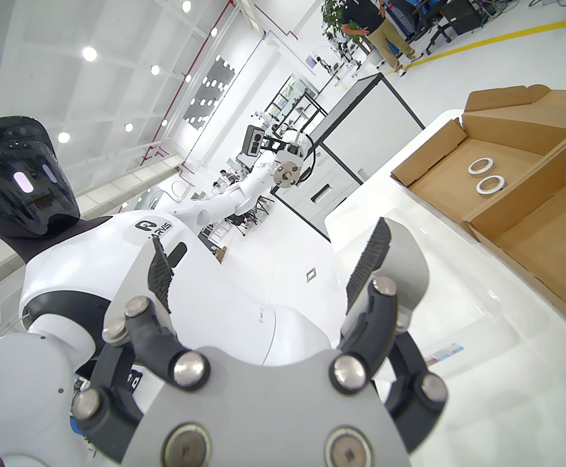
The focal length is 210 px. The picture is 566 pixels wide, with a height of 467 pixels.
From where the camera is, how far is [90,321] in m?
0.30

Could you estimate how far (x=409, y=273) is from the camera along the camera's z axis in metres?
0.08

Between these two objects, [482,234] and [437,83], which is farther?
[437,83]

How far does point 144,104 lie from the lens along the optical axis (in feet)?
15.19

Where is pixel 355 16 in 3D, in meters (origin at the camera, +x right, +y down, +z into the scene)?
(1.438, -3.494, 3.201)

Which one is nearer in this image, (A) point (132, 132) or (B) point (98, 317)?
(B) point (98, 317)

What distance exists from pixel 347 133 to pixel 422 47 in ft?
13.33

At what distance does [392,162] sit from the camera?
0.76 metres

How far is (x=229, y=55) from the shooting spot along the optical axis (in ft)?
17.11

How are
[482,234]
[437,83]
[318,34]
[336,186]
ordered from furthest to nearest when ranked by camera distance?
[318,34], [437,83], [336,186], [482,234]

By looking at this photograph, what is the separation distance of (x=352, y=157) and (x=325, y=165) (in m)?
0.14

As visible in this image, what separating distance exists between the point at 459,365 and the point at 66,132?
529.2cm

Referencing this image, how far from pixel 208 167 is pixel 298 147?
19.344ft

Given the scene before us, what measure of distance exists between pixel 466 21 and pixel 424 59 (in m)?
0.71

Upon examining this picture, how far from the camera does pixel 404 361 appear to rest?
0.07m

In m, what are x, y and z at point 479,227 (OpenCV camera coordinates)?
(0.362, -0.002, 0.337)

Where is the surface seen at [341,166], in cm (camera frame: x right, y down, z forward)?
(35.1, -30.2, 103.1)

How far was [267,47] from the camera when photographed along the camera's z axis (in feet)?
16.52

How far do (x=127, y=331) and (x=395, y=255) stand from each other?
0.10 metres

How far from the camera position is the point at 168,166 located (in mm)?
5692

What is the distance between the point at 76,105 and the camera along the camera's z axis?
3.37 metres

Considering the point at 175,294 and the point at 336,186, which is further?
the point at 336,186

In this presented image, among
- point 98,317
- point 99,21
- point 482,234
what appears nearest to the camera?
point 98,317
